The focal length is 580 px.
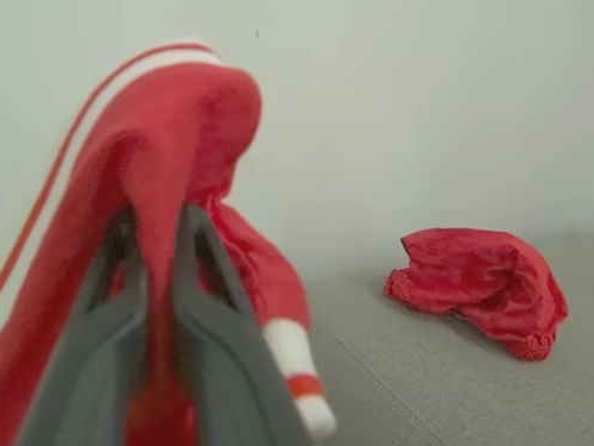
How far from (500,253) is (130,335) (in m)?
0.620

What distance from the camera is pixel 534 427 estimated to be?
597mm

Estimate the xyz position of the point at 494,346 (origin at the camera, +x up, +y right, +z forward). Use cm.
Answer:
(-12.7, 19.9, 68.3)

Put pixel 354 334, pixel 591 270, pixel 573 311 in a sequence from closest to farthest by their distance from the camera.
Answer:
pixel 354 334 < pixel 573 311 < pixel 591 270

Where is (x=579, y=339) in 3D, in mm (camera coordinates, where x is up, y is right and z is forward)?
(-125, 298, 731)

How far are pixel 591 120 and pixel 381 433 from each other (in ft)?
2.791

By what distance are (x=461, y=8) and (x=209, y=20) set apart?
0.397 metres

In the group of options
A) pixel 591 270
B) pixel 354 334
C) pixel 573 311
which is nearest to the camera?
pixel 354 334

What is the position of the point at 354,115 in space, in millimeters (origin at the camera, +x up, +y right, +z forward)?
(147, 76, 829)

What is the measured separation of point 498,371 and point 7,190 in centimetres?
53.2

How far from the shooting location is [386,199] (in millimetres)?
965

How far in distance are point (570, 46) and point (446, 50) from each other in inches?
11.61

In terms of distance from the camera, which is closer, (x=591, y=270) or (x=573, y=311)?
(x=573, y=311)

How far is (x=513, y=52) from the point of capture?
3.187 ft

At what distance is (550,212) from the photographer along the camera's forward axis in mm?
1295

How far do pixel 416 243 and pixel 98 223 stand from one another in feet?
2.041

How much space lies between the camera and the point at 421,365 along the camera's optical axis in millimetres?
641

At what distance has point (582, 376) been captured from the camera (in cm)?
67.4

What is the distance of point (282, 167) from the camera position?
2.613 feet

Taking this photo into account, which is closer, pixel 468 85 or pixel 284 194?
pixel 284 194

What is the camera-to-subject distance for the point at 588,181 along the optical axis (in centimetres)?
132.5

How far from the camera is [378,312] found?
0.701 metres
